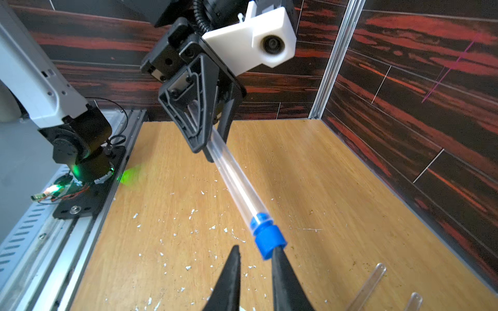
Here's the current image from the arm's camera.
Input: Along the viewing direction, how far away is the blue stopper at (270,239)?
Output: ~97 mm
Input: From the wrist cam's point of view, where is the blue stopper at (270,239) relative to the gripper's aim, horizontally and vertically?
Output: right: 10 mm, then up: 5 mm
